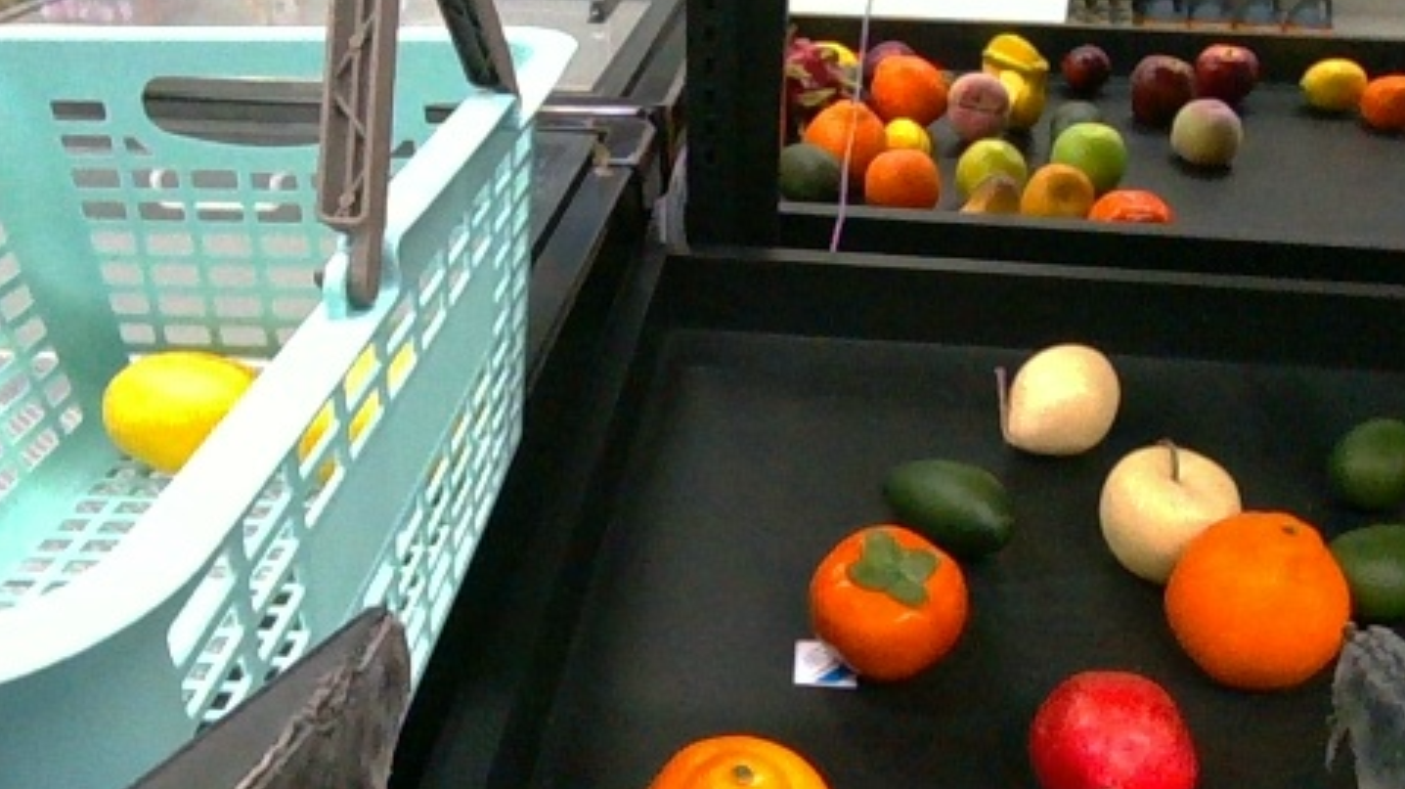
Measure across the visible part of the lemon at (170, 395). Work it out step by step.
Real size ≈ 5.7 cm
Opposite edges: (124, 449), (209, 352)
Size in pixels = √((209 − 124)² + (449 − 352)²) = 129 px
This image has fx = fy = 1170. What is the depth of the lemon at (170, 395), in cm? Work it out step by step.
Distance from the camera = focal length × real size / size in pixels = 1170 × 5.7 / 129 = 51.7 cm
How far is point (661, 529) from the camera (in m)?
0.77
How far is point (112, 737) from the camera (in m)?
0.22
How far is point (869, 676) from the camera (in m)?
0.64
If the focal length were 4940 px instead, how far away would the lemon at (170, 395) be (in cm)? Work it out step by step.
Distance from the camera = focal length × real size / size in pixels = 4940 × 5.7 / 129 = 218.3 cm
